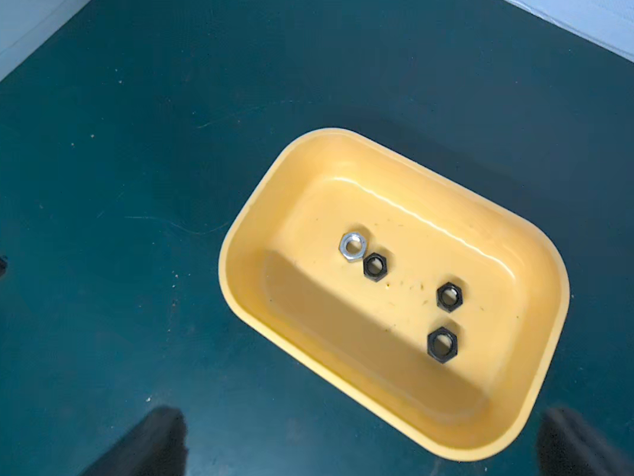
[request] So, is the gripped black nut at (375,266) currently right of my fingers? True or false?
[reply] true
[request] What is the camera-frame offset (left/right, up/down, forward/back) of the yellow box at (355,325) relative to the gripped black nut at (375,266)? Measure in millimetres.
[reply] 18 left, 46 down, 19 back
